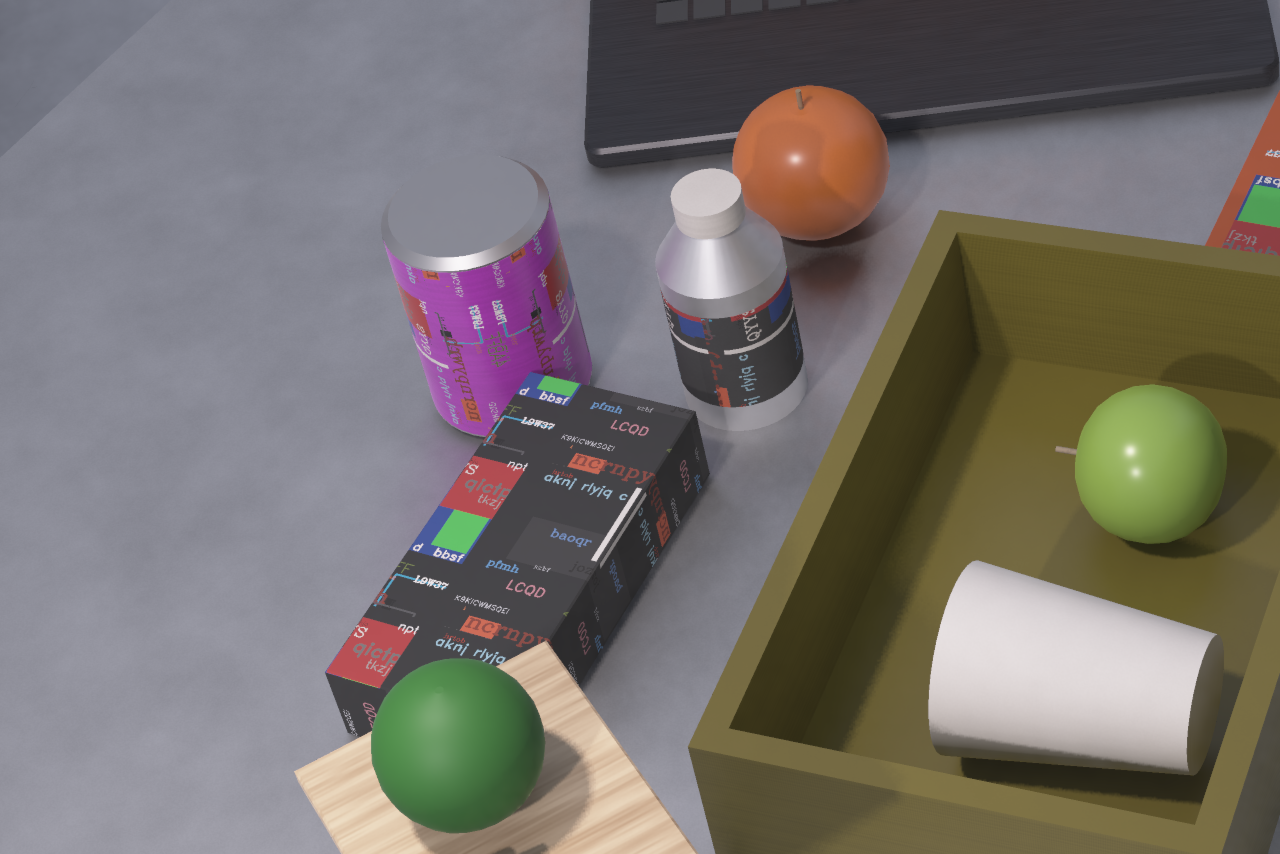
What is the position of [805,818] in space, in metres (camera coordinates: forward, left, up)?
(1.150, -0.061, -0.145)

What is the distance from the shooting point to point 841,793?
1.129 metres

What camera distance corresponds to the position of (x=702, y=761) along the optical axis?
45.22 inches

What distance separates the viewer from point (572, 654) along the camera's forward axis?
1.261m

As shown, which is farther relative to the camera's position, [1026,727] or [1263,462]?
[1263,462]

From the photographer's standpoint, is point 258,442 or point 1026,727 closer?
point 1026,727

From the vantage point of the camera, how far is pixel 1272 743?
3.710 ft

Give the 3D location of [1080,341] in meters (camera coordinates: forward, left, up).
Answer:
(1.335, -0.190, 0.037)

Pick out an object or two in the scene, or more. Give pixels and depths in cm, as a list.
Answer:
- bottle (729,306): 130.7 cm
- cup (1069,679): 114.7 cm

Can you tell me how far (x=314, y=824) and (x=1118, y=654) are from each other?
33.3cm

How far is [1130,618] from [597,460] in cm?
25.6

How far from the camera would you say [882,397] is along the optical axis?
4.122ft

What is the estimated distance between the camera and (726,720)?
1.151m

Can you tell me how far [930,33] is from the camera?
1.511 m

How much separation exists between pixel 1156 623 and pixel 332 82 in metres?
0.608

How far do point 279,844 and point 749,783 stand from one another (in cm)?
21.2

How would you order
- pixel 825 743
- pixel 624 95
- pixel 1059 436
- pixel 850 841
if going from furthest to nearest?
1. pixel 624 95
2. pixel 1059 436
3. pixel 825 743
4. pixel 850 841

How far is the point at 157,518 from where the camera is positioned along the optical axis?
138.5 cm
